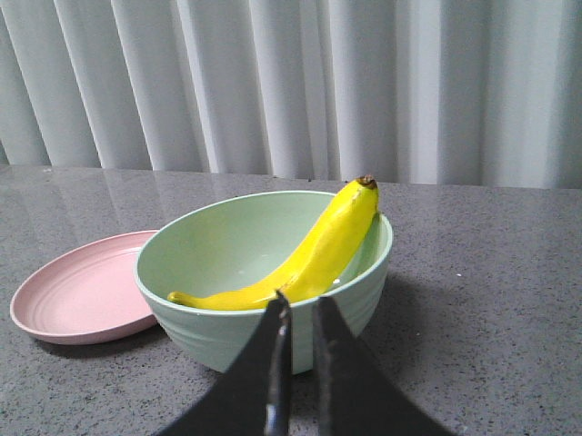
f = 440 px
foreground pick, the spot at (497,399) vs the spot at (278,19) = the spot at (497,399)
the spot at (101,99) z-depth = 89.6cm
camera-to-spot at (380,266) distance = 29.6cm
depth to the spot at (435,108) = 64.2cm
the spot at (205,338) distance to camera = 27.0cm
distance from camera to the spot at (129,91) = 86.9cm
